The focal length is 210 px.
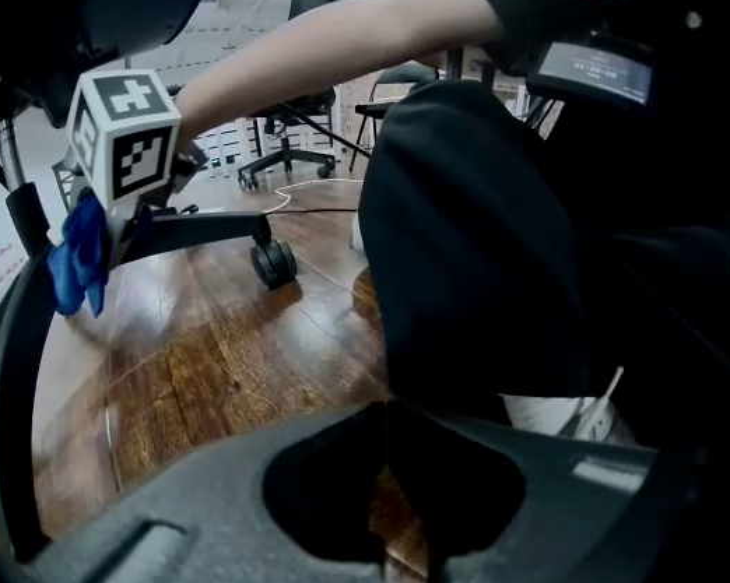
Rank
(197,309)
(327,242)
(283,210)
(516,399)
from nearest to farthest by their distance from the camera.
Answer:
(516,399) → (197,309) → (327,242) → (283,210)

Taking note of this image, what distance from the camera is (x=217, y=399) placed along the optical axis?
165 millimetres

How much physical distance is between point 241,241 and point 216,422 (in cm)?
38.2

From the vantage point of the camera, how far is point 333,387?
0.178m

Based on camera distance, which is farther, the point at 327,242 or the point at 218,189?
the point at 218,189

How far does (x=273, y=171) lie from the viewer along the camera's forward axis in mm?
1330

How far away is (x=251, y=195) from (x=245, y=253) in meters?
0.603

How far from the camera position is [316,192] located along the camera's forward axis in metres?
0.738

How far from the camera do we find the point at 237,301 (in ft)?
0.896

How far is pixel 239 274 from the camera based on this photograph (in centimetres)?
32.4

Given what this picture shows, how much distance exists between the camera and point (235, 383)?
0.588 ft

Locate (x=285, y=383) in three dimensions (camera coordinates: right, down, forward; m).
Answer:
(-0.074, 0.084, 0.182)

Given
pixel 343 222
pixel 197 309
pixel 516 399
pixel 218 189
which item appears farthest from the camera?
pixel 218 189

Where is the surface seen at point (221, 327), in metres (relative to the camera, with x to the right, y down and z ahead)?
(-0.176, 0.043, 0.235)

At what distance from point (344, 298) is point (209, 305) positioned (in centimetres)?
19.4

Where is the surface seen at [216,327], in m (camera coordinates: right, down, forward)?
(-0.185, 0.043, 0.235)

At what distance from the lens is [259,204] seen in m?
0.660

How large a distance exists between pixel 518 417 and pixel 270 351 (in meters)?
0.227

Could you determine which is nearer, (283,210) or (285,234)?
(285,234)

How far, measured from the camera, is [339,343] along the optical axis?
0.218 metres

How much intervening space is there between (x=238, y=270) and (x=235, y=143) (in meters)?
2.773

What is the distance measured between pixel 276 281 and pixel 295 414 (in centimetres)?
18.0

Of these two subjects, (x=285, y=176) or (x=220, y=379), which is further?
(x=285, y=176)
